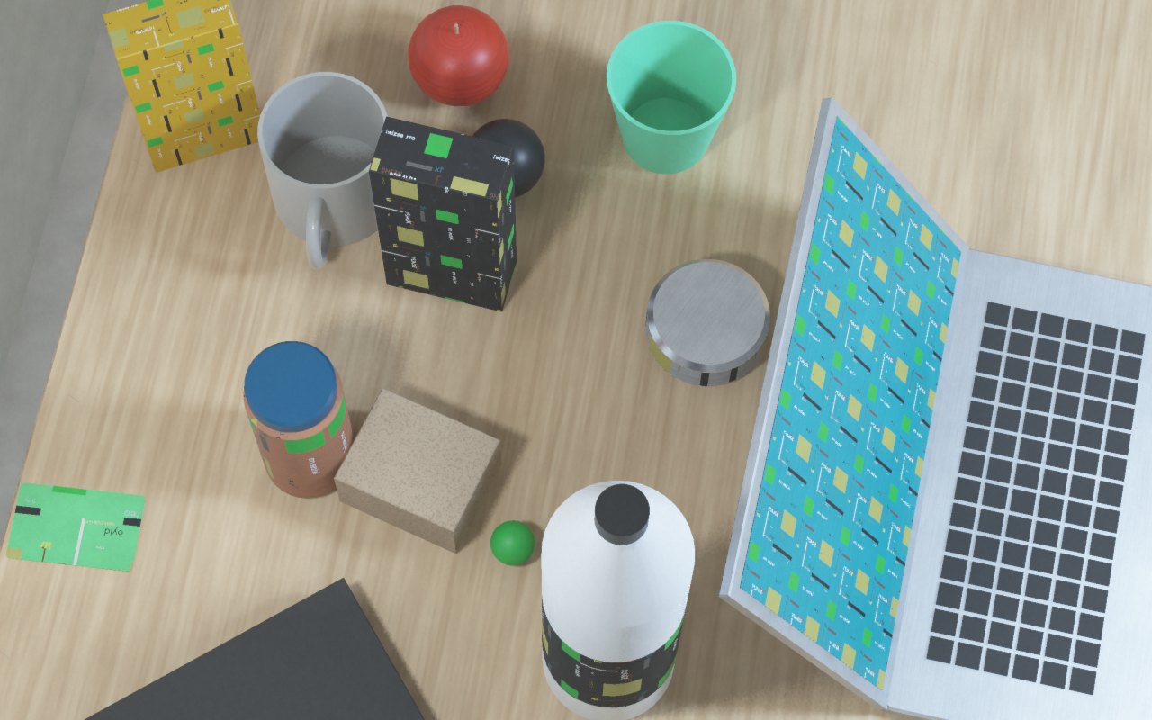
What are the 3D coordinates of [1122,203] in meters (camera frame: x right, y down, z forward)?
(0.393, -0.112, 1.693)

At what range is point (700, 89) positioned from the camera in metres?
1.690

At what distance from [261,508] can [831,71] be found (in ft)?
1.724

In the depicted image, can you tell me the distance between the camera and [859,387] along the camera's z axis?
60.07 inches

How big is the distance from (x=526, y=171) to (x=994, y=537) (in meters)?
0.410

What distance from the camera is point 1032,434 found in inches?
63.47

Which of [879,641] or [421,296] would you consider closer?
[879,641]

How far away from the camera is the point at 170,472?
160.8cm

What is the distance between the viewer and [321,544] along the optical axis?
5.219 feet

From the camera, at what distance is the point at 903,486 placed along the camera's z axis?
1570 mm

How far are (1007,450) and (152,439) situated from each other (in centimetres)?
58.6

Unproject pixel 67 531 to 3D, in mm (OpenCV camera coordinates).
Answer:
(-344, 116, 1591)

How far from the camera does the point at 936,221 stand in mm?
1626

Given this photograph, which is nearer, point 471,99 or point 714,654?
point 714,654

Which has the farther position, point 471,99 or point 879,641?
point 471,99

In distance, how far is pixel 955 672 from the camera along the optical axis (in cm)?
155.0

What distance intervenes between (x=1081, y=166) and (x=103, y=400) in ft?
2.351
